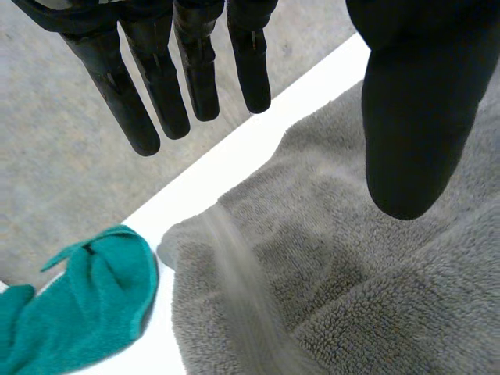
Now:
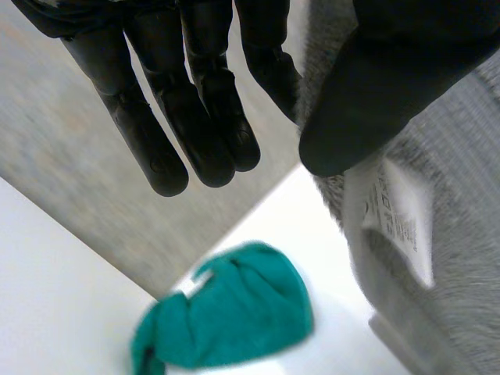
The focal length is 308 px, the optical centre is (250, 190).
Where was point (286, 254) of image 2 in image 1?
[157, 242]
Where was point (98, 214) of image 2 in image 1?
out of view
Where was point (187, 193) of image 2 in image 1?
[70, 170]
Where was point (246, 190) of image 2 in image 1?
[146, 173]
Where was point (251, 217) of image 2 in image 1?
[147, 204]
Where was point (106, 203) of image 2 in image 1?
out of view
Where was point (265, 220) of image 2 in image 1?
[157, 207]
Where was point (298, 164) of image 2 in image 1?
[209, 150]
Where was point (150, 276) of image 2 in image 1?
[17, 268]
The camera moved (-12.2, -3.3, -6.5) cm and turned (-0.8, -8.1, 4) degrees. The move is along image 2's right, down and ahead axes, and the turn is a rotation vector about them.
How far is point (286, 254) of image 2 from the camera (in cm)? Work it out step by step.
Match in image 1: (157, 242)
Lens distortion: small
Corrected for the turn = (157, 242) rotated by (0.8, 8.1, -4) degrees = (207, 241)
Parallax in x = 207 - 286 = -79 px
Pixels from centre = 207 - 250 = -43 px
Depth = (focal length * move right - pixels from centre * move ahead) / parallax = (308 * (-12.2) - (-43) * (-6.5)) / (-79) = (-3757.6 - 279.5) / (-79) = -4037.1 / (-79) = 51.1 cm
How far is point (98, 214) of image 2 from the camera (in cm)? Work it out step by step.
Match in image 1: out of view, so can't triangulate
Depth by eye ≈ 67.1 cm
